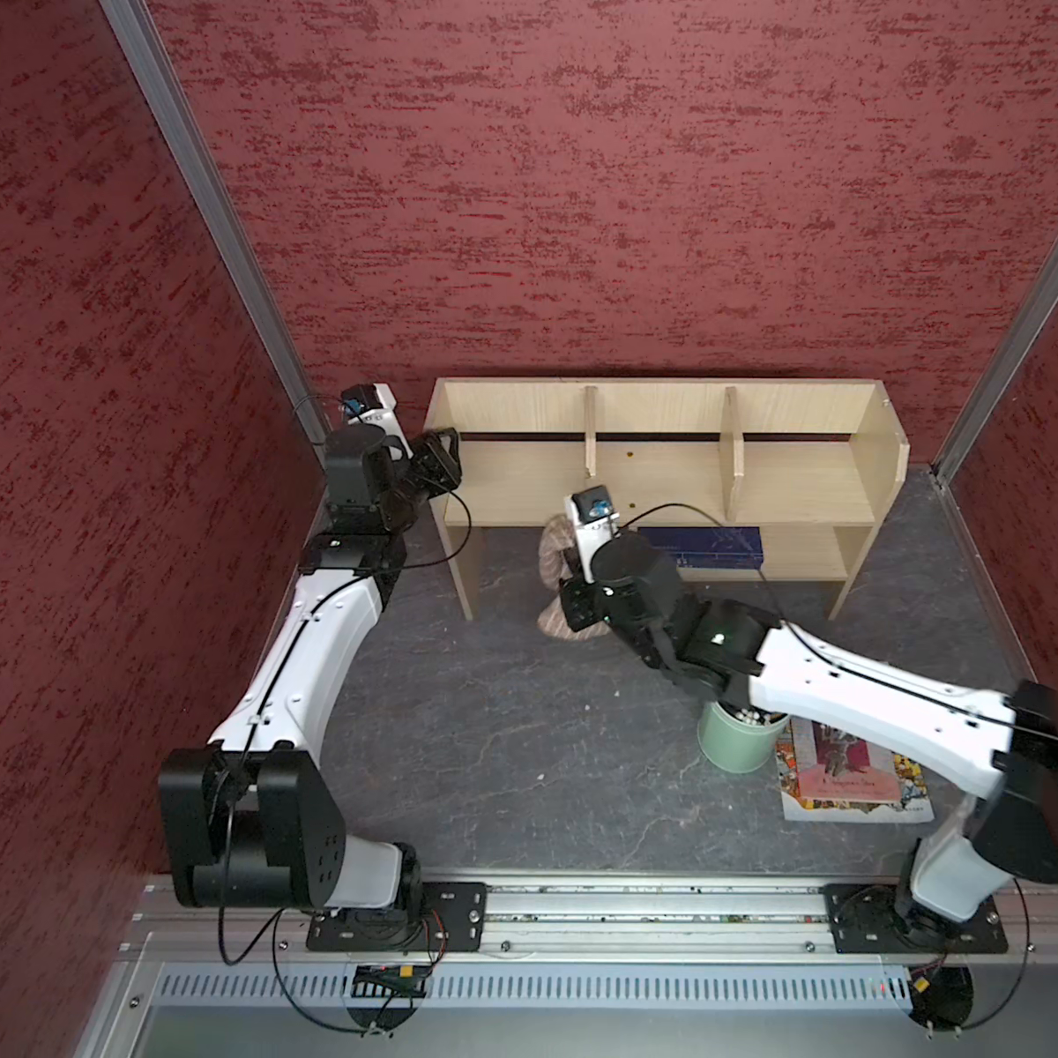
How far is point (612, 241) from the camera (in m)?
0.924
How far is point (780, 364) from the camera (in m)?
1.096
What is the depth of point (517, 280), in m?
0.972
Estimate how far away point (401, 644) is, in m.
0.993
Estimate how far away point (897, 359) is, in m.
1.085
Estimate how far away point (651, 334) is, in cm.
104.7
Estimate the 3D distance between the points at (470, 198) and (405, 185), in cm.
8.7
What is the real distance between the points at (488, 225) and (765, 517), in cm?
56.4
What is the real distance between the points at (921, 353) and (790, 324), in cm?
24.0
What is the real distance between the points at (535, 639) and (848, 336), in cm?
70.9
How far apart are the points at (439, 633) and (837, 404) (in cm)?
67.8
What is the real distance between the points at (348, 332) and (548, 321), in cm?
33.1
